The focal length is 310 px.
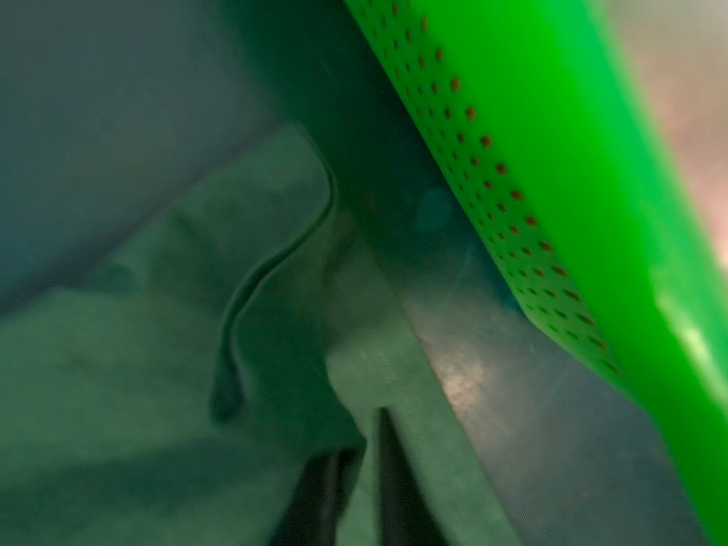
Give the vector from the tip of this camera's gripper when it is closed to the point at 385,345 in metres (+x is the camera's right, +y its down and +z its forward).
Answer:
(0.015, -0.017, 0.036)

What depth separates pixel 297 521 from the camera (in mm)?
59

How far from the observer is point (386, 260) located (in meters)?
0.13

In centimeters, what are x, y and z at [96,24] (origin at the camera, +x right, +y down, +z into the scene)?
(-9.8, -8.5, 10.4)

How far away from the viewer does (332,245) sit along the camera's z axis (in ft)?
0.41

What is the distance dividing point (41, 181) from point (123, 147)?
0.100ft

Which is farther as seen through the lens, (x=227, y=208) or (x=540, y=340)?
(x=540, y=340)

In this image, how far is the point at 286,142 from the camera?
11.7cm

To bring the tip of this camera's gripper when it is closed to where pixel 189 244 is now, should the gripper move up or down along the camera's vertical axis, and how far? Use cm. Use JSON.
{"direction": "up", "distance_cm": 5.7}

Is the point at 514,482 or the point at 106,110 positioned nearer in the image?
the point at 106,110

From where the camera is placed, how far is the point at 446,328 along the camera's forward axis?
0.14m

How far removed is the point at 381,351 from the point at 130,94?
0.14 meters

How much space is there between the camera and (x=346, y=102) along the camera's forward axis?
4.78 inches

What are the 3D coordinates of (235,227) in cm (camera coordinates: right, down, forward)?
(-5.0, -1.7, 11.7)

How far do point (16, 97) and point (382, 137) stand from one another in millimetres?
135

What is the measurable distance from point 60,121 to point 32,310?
65mm

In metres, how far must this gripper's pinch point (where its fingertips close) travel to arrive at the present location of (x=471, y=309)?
0.07

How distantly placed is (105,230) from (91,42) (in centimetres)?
6.4

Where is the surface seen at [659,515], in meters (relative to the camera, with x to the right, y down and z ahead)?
(0.148, 0.113, 0.166)

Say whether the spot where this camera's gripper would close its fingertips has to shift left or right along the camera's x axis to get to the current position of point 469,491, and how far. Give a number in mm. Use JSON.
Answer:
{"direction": "right", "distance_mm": 53}

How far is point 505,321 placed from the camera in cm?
14.2

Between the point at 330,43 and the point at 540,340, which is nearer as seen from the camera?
the point at 330,43

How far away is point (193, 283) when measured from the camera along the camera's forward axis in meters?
0.12

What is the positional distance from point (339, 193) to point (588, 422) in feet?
0.51

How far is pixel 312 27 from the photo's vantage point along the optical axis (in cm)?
11.7
